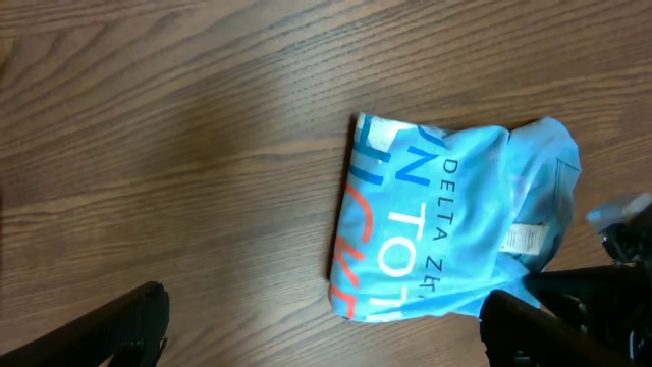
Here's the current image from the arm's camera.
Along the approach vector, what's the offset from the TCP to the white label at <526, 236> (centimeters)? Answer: 19.5 centimeters
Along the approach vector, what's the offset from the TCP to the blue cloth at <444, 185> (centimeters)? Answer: 20.0 centimeters
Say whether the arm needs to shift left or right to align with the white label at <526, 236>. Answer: right
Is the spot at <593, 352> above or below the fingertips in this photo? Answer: below
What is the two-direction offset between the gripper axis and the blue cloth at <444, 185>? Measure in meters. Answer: right: 0.107 meters / down: 0.061 meters
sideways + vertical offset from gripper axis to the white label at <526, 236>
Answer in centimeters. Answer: right: 19.4 centimeters / down: 11.4 centimeters
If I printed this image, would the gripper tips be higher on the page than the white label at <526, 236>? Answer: no
